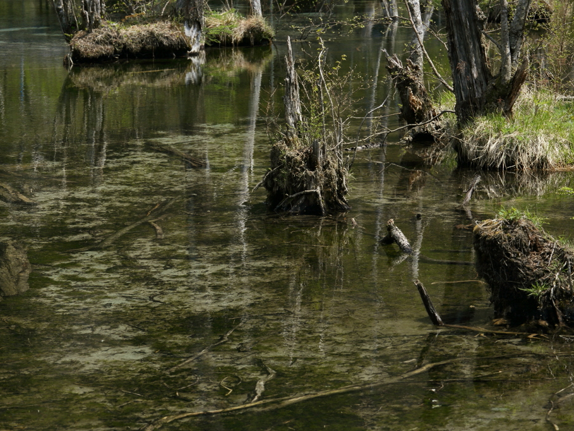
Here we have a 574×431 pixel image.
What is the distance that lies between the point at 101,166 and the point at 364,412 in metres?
13.4

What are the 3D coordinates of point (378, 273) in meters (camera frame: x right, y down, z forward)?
(0.80, 0.50, 13.19)

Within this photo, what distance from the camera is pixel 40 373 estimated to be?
9632 mm

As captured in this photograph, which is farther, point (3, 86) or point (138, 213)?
point (3, 86)

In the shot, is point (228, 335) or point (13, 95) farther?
point (13, 95)

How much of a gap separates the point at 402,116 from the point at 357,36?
30891 mm

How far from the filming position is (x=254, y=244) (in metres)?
14.8

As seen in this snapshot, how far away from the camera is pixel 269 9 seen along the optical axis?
236 feet

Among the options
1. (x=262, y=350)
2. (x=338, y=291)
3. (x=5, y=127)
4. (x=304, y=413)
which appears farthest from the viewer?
(x=5, y=127)

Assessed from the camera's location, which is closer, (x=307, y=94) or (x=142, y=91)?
(x=307, y=94)

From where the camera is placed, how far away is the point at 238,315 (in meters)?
11.5

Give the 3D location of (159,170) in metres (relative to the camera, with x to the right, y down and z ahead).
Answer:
(-1.77, -0.63, 20.97)

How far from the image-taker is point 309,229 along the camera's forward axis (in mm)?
15783

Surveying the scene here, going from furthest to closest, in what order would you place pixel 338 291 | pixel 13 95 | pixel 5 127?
1. pixel 13 95
2. pixel 5 127
3. pixel 338 291

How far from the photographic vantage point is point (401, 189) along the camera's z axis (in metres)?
19.0

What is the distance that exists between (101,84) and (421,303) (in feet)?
85.3

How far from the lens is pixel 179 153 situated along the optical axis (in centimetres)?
2282

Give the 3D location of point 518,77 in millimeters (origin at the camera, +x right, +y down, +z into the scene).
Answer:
(3112, -1858, 20377)

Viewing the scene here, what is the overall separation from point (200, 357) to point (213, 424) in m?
1.72

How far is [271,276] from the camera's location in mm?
13171

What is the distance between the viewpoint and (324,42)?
51.4 metres

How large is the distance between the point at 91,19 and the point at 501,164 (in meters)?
25.4

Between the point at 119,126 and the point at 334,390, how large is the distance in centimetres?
1851
